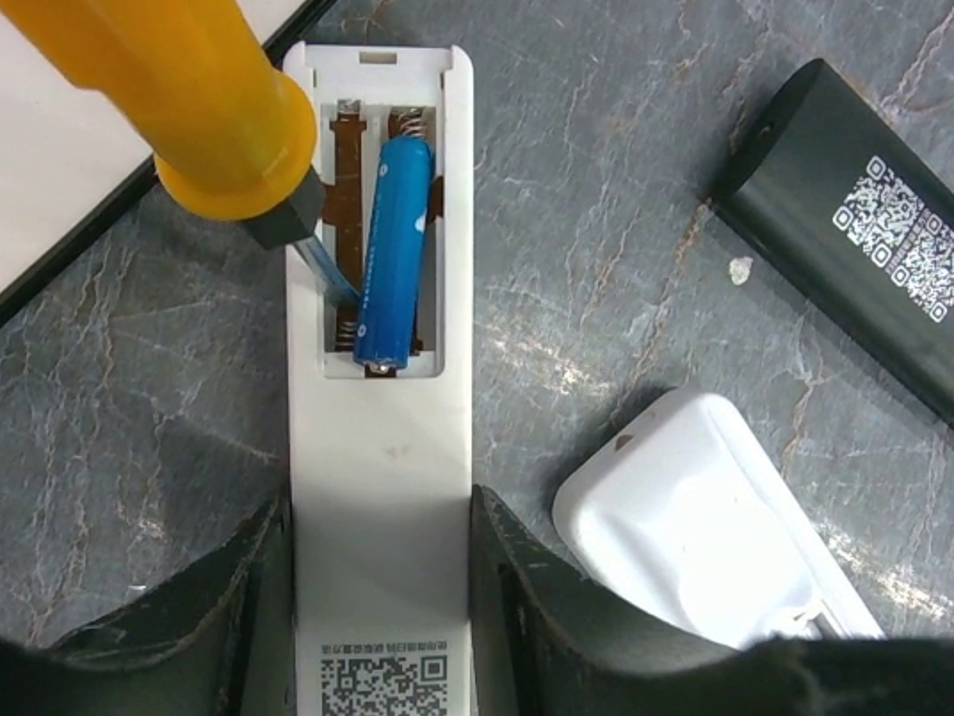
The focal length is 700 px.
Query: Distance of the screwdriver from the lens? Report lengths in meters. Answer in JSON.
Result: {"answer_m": 0.077}
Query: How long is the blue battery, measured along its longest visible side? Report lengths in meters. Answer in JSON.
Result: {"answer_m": 0.042}
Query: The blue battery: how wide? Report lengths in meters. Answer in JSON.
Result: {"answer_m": 0.010}
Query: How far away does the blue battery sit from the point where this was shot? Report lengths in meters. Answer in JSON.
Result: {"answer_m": 0.127}
